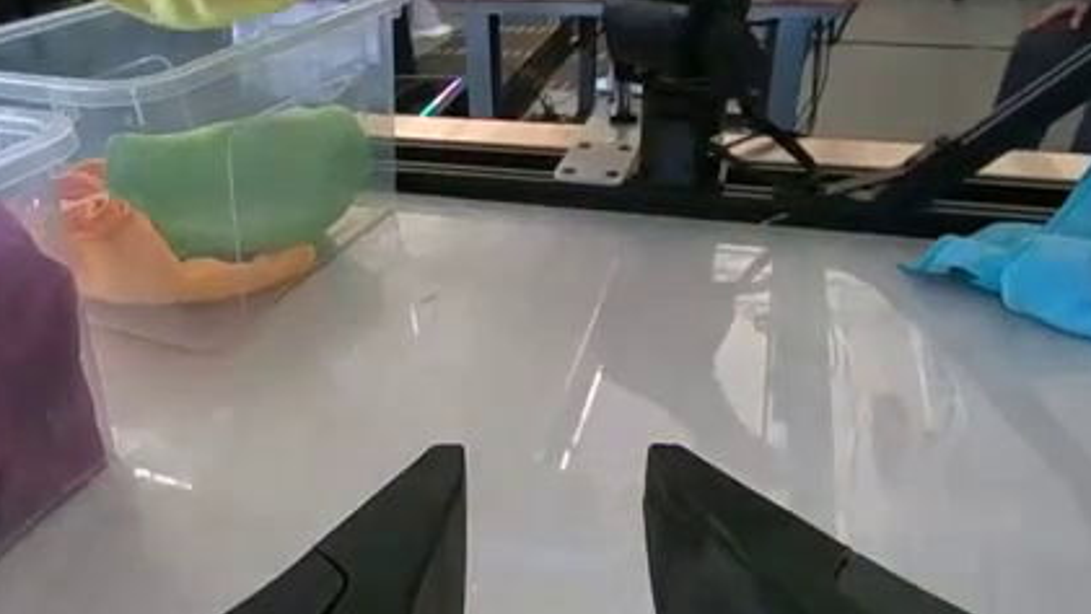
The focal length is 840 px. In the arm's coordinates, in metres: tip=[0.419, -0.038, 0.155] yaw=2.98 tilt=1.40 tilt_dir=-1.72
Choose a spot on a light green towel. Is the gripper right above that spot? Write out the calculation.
Light green towel: pixel (242, 187)
Going straight down, the gripper lands: below the image
Offset right in the image ~ -0.148 m
Offset up in the image ~ 0.348 m
Image right, in the arm's axes = (cos(yaw), sin(yaw)) = (cos(2.98), sin(2.98)) = (-0.987, 0.161)
Image up, in the arm's axes = (-sin(yaw), cos(yaw)) = (-0.161, -0.987)
Move = offset right * image right + offset up * image up = -0.148 * (-0.987, 0.161) + 0.348 * (-0.161, -0.987) = (0.090, -0.367) m
Goal = tip + move = (0.419, -0.038) + (0.090, -0.367) = (0.509, -0.405) m
Length of the move = sqrt(0.090**2 + (-0.367)**2) = 0.378 m
Lined up (within 0.02 m)? 0.378 >= 0.02, so no
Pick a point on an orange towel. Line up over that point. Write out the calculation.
Orange towel: pixel (128, 268)
Going straight down, the gripper lands: below the image
Offset right in the image ~ -0.208 m
Offset up in the image ~ 0.322 m
Image right, in the arm's axes = (cos(yaw), sin(yaw)) = (cos(2.98), sin(2.98)) = (-0.987, 0.161)
Image up, in the arm's axes = (-sin(yaw), cos(yaw)) = (-0.161, -0.987)
Move = offset right * image right + offset up * image up = -0.208 * (-0.987, 0.161) + 0.322 * (-0.161, -0.987) = (0.153, -0.351) m
Goal = tip + move = (0.419, -0.038) + (0.153, -0.351) = (0.572, -0.389) m
Length of the move = sqrt(0.153**2 + (-0.351)**2) = 0.383 m
Lined up before the move (within 0.02 m)? 0.383 >= 0.02, so no
